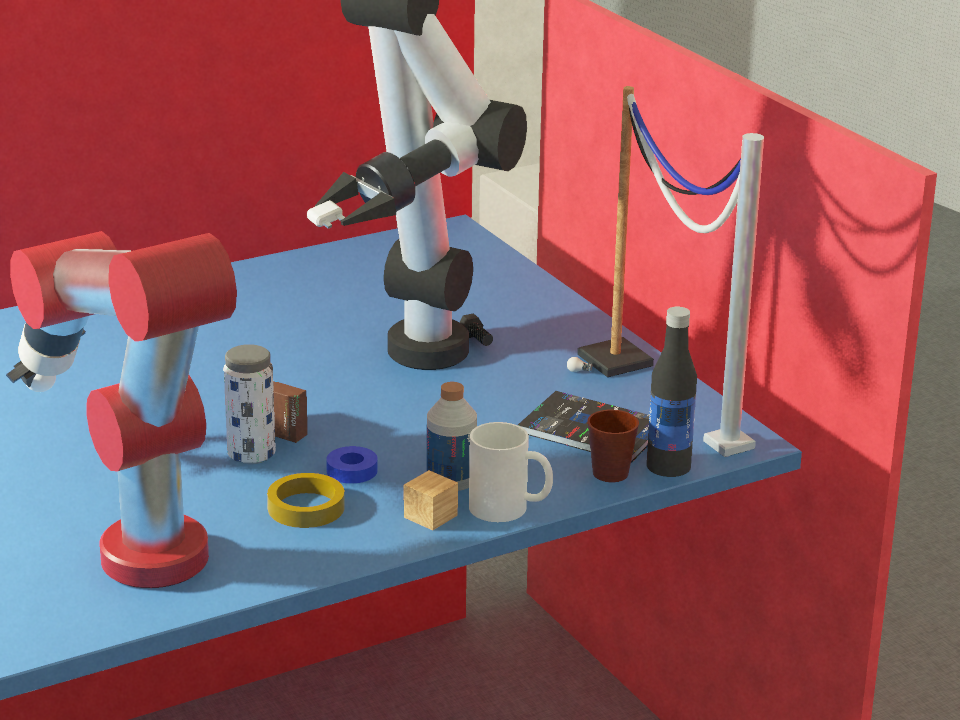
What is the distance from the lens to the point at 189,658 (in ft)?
12.145

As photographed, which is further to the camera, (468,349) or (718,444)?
(468,349)

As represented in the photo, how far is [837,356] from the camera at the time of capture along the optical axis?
302.9 cm

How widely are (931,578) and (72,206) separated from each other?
1888 millimetres

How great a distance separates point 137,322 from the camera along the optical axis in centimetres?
232.1

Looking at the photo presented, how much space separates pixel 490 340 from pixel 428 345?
0.369 feet

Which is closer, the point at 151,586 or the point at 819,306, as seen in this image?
the point at 151,586

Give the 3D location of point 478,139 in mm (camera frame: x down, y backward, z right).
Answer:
(-299, -2850, -2)

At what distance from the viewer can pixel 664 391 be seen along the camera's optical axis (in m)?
2.759

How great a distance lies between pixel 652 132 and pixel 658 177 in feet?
1.471

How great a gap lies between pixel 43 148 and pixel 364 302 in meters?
0.543

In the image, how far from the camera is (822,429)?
3.099 meters

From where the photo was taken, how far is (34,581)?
8.398ft

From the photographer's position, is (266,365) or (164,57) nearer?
(266,365)

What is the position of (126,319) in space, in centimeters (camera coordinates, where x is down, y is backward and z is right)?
(-4.5, -234.6, -39.5)

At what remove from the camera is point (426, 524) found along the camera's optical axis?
2.684m

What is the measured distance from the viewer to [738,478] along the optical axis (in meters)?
2.843
